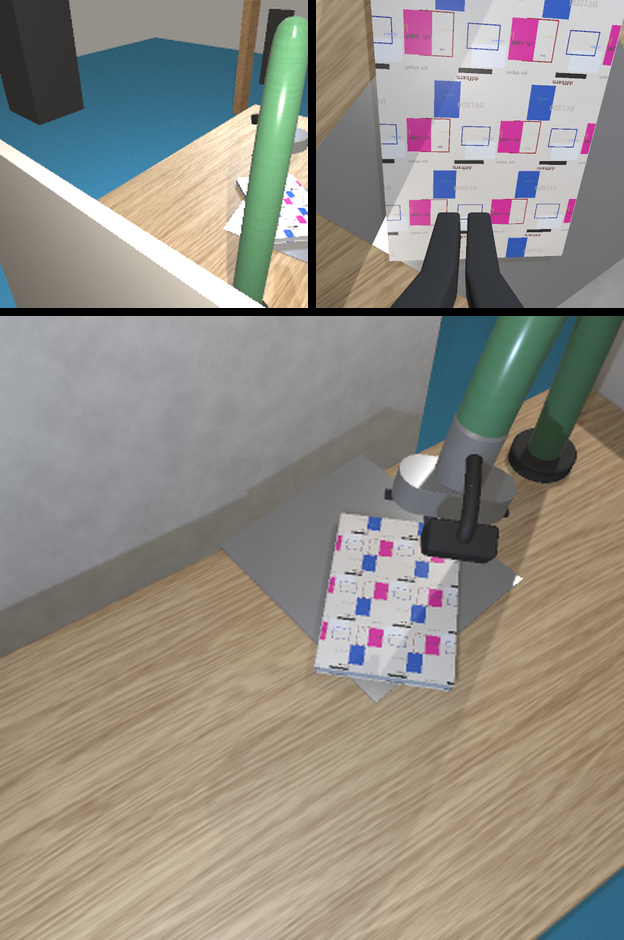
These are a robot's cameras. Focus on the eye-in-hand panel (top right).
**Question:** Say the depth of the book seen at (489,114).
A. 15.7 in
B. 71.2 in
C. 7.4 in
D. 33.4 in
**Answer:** C

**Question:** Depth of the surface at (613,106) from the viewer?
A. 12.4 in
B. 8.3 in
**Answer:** B

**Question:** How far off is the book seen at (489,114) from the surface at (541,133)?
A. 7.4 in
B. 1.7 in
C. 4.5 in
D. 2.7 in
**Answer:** B

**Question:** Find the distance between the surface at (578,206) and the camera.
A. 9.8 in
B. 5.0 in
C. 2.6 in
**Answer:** A

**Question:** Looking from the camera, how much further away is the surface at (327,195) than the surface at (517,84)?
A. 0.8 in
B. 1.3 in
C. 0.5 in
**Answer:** B

